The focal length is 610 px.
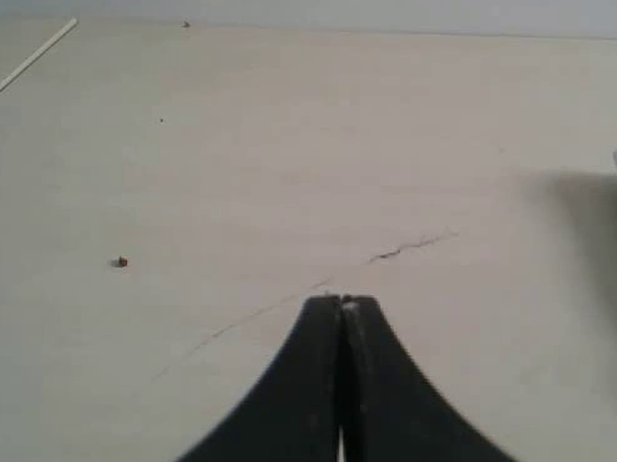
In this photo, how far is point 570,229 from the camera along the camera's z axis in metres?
0.393

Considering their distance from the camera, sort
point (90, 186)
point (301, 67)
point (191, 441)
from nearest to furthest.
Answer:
1. point (191, 441)
2. point (90, 186)
3. point (301, 67)

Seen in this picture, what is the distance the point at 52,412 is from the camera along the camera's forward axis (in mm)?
306

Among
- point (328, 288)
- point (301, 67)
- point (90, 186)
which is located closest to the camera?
point (328, 288)

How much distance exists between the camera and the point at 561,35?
2.057 ft

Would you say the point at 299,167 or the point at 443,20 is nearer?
the point at 299,167

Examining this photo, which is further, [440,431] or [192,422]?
[192,422]

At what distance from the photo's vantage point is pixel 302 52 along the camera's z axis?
0.607 metres

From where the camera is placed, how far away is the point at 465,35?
0.633 m

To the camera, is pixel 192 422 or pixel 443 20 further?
pixel 443 20

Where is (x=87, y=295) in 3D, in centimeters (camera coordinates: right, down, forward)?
(-12.5, 3.6, 36.3)

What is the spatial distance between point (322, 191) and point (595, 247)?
0.181 m

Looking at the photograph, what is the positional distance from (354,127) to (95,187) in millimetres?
202

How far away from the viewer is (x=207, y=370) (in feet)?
1.053

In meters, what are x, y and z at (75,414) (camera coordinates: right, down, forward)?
(-0.109, 0.085, 0.305)

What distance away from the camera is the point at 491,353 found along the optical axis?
0.322 metres

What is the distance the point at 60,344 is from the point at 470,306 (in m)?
0.221

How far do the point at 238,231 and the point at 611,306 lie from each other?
0.743ft

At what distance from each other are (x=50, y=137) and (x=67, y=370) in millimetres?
236

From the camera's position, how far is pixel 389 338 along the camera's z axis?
99 millimetres

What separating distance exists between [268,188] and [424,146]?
5.10 inches

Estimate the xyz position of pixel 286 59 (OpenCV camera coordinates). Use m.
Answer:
(-0.022, -0.170, 0.597)

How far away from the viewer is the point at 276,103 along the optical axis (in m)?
0.528
